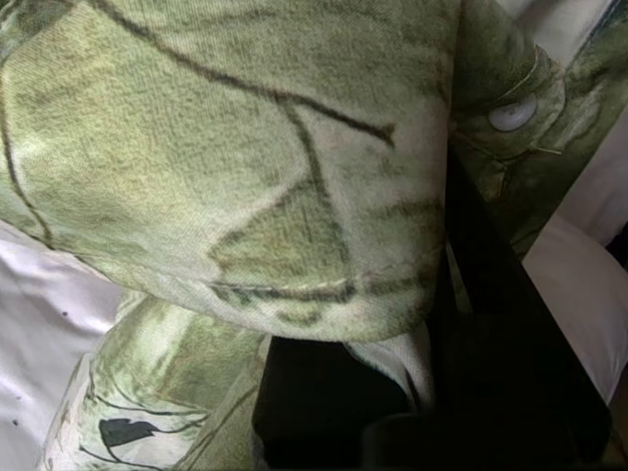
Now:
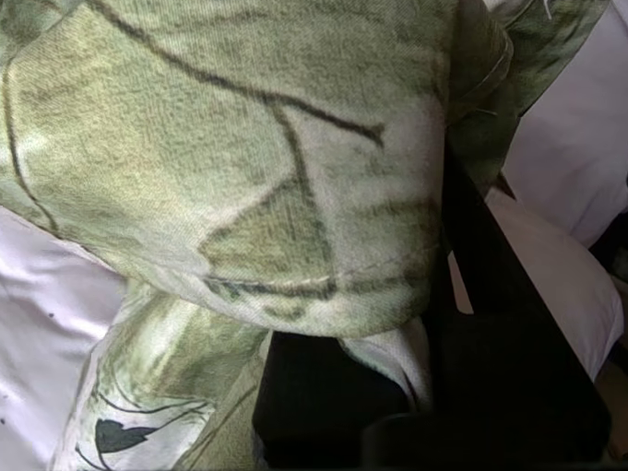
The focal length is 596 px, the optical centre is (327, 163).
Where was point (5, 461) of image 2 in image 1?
[15, 463]
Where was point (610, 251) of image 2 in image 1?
[623, 253]
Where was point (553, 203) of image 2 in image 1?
[568, 203]
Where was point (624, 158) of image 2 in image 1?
out of view
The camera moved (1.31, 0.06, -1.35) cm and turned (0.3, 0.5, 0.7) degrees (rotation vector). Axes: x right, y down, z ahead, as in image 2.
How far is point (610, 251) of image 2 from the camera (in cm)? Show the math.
In image 1: (623, 253)
Lens distortion: small
With the camera's turn undone = (623, 253) rotated by (-0.3, -0.5, -0.7) degrees = (618, 252)
Parallax in x = 618 − 610 = 8 px, too small to triangulate
Depth ≈ 127.9 cm
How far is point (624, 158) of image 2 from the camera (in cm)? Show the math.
In image 1: out of view, so can't triangulate
Depth ≈ 109.7 cm
